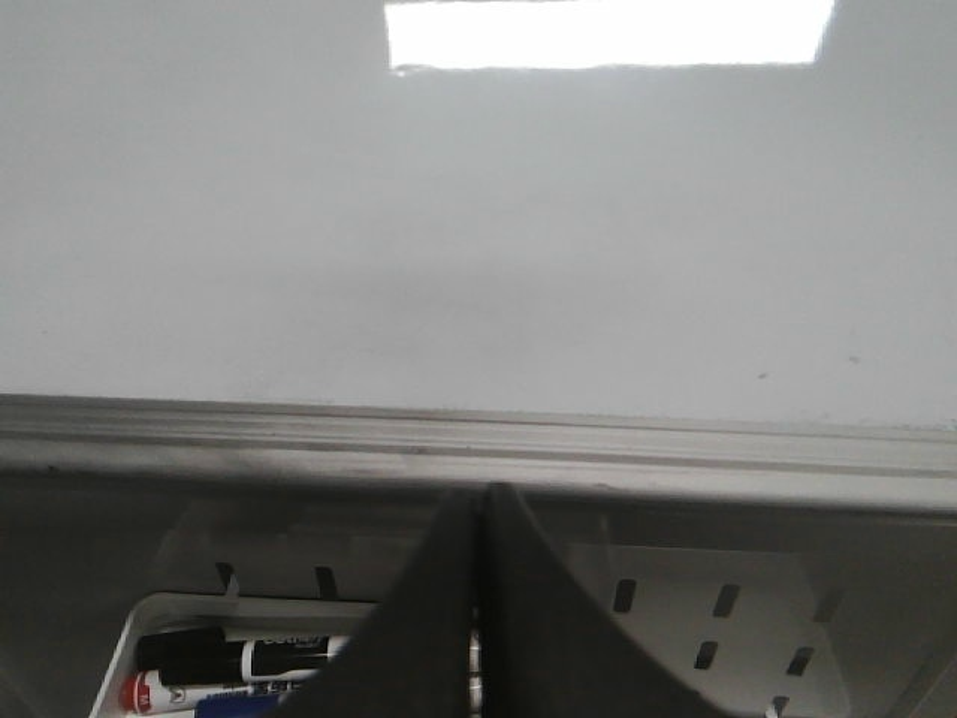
the move, not forward, that aims the claw at the marker @ (144, 696)? Use inches.
Answer: 5.0 to the left, then 6.0 down
Forward distance along the gripper's axis, fingertips to the marker @ (144, 696)? Use inches. Just the number.
Answer: 4.6
